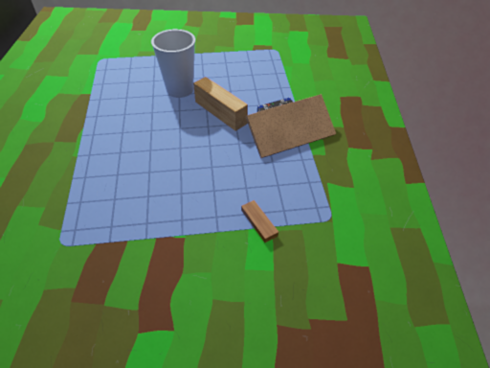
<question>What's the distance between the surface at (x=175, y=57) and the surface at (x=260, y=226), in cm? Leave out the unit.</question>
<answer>34</answer>
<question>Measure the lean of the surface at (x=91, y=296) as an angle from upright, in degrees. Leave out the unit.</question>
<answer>90</answer>
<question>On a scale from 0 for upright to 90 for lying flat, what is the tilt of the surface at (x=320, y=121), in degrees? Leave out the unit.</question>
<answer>56</answer>
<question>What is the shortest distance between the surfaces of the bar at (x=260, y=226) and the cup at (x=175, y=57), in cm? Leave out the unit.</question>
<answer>29</answer>
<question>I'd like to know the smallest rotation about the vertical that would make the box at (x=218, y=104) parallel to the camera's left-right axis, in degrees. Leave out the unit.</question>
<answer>46</answer>
